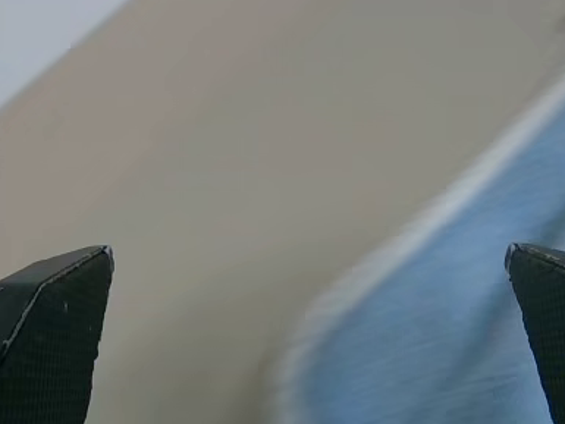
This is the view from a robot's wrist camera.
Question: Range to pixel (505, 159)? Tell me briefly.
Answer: Maybe 7.4 inches.

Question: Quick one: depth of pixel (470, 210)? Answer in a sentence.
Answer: Pixel (470, 210) sits about 7.0 inches away.

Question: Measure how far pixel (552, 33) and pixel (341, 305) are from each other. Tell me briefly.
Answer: Around 5.3 inches.

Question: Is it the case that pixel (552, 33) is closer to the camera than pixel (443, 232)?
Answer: no

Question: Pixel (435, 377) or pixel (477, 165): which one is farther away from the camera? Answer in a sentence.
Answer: I think pixel (477, 165).

